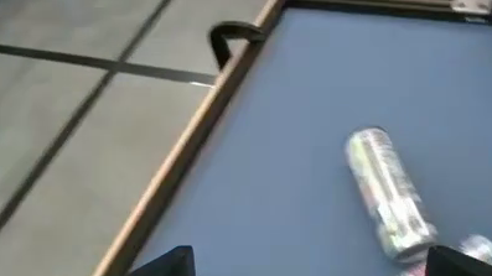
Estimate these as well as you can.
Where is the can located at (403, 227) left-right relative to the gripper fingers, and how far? I'd say 12.0 centimetres right.
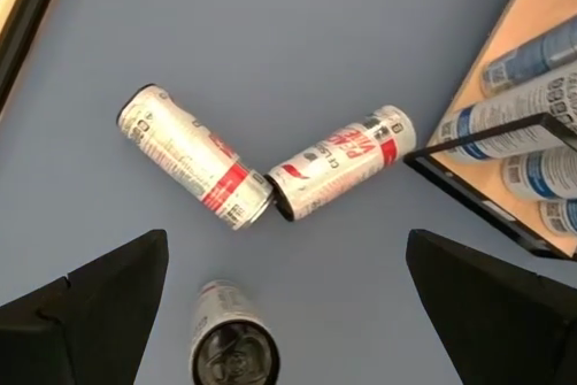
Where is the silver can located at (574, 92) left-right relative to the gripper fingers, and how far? I'd say 20.2 centimetres right.
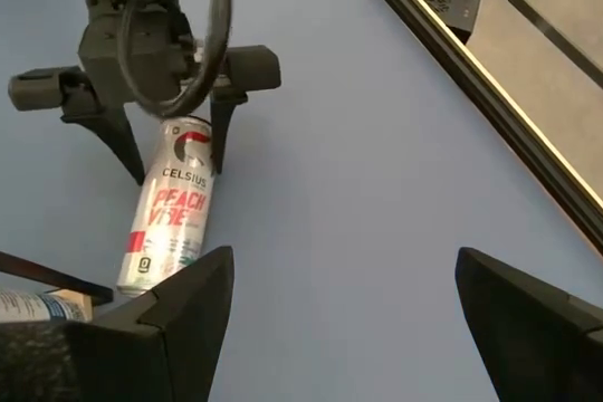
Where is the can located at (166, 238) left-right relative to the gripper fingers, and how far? I'd say 12.7 centimetres left.
